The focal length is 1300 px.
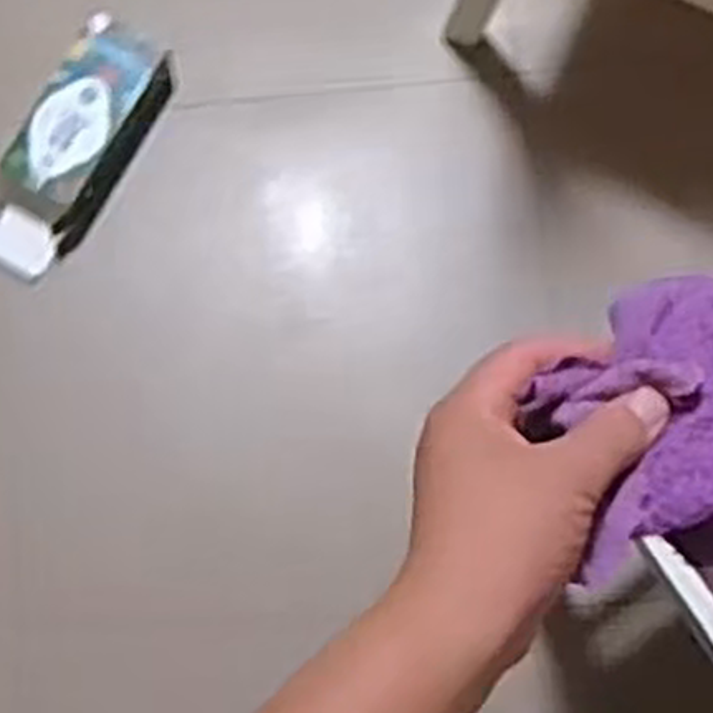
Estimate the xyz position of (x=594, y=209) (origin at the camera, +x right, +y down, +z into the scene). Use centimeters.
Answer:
(25.3, -15.6, 138.6)

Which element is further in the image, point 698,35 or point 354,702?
point 698,35

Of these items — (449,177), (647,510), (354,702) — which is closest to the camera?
(354,702)

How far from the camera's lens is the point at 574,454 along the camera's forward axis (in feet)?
1.421

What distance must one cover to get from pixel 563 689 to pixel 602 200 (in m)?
0.511

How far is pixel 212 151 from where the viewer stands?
144.6 cm

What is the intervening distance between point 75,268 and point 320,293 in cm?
27.5

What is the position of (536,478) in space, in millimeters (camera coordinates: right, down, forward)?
(59, 40, 425)

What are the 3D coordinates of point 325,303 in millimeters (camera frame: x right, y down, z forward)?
(-35, -59, 1448)

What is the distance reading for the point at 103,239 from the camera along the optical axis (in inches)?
57.01

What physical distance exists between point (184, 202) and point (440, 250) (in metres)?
0.292

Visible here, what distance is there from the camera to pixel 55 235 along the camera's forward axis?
1.424 metres

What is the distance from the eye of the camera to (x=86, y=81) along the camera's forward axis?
4.655ft

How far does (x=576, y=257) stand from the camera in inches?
54.05

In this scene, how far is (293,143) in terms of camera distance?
1433 millimetres

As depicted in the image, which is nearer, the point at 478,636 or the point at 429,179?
the point at 478,636

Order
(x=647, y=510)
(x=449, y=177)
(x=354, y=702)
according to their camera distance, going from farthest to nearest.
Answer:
(x=449, y=177), (x=647, y=510), (x=354, y=702)

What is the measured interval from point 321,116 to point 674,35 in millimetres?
397

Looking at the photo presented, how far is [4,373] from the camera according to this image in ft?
4.655

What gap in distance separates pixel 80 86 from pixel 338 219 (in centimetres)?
31.7

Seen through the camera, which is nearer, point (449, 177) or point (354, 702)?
point (354, 702)

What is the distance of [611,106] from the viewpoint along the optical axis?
148.9 centimetres

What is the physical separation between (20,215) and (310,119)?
335 mm
